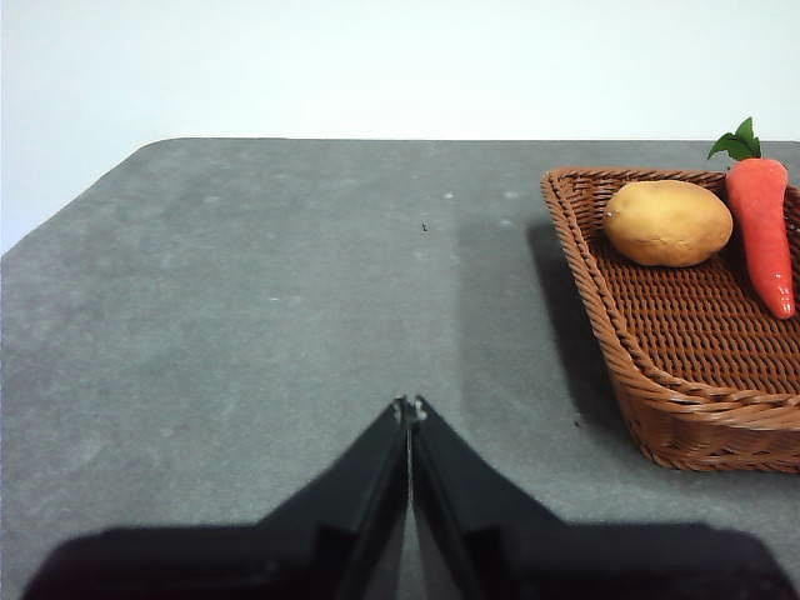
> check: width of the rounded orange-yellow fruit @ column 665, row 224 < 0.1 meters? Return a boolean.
True
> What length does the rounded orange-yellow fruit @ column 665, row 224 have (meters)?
Around 0.09 meters
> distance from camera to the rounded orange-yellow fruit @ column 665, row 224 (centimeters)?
Around 38 centimeters
